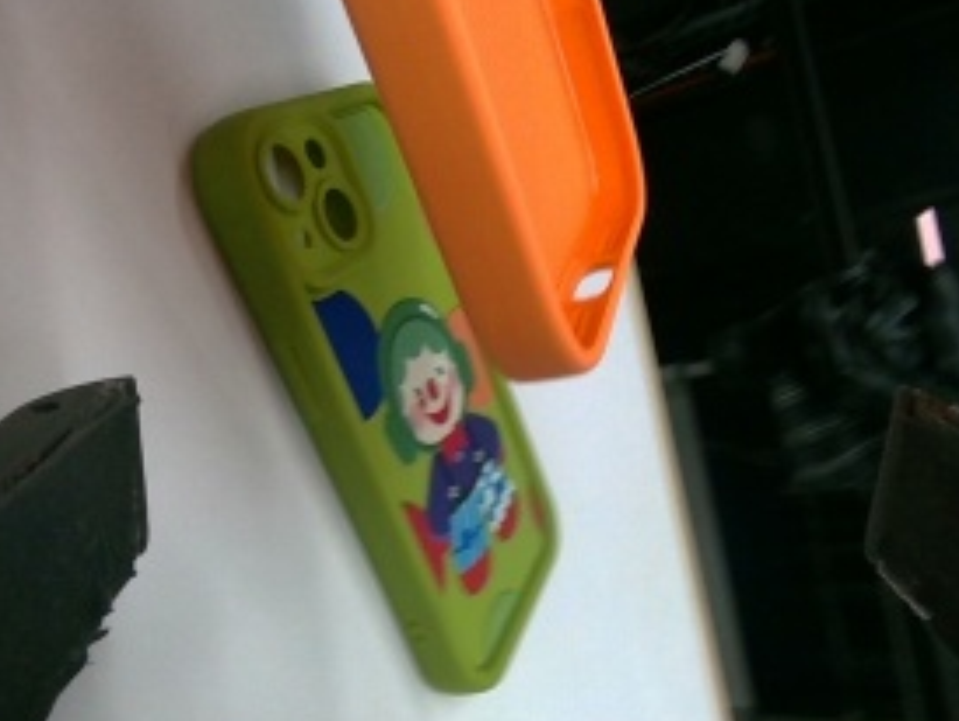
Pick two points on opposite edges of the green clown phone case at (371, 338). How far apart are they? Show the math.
True span ≈ 14.9 cm
Edge pixels: (267, 105), (512, 651)
Apparent span = √((512 − 267)² + (651 − 105)²) = 598 px
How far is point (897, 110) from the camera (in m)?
1.213
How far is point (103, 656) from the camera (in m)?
0.118
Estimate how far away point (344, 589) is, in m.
0.169
